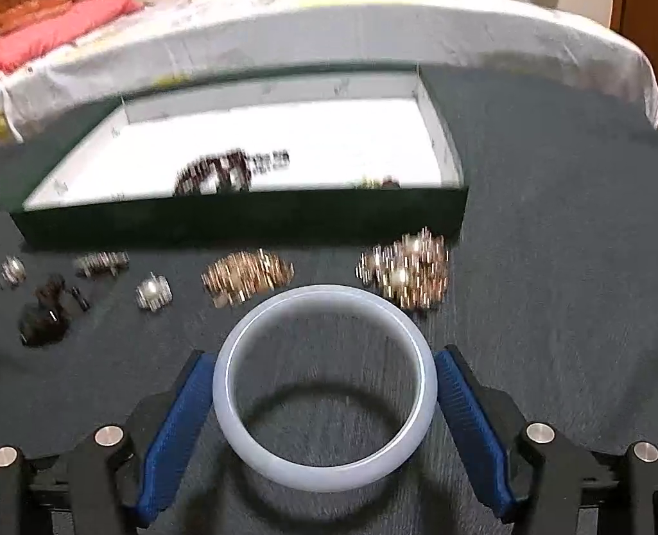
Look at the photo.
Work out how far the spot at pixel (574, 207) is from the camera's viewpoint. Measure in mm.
230 millimeters.
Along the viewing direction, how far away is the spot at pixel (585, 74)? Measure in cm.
46.9 centimeters.
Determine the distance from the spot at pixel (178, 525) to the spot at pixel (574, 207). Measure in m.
0.288 meters.
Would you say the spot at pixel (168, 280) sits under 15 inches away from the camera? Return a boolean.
True
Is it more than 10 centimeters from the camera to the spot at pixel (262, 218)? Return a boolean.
True
